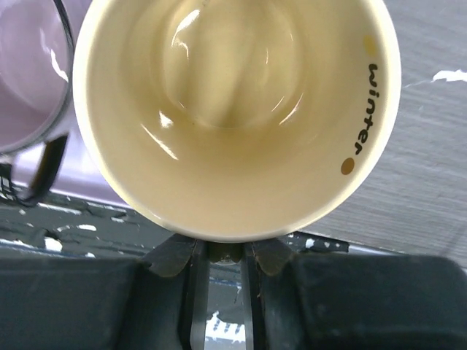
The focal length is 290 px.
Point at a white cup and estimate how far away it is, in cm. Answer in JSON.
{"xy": [234, 118], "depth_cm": 15.6}
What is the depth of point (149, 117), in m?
0.120
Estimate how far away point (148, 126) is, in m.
0.117
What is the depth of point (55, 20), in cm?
17.2
